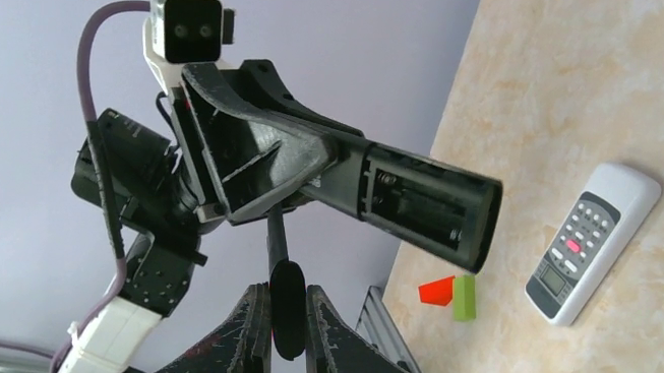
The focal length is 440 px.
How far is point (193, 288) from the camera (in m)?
0.80
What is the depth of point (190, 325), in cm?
82.6
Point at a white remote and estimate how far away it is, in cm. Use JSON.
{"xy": [615, 202], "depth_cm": 32.1}
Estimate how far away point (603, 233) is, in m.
0.33
